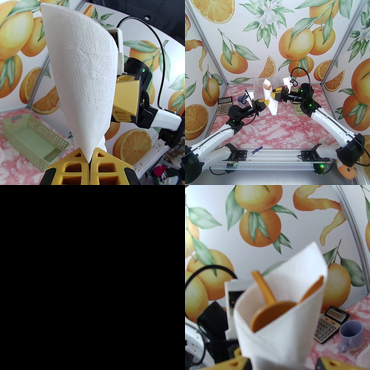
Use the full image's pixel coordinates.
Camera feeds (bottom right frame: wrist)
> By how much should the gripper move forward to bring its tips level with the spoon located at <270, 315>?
1.5 cm
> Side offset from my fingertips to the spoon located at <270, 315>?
Left 1.0 cm
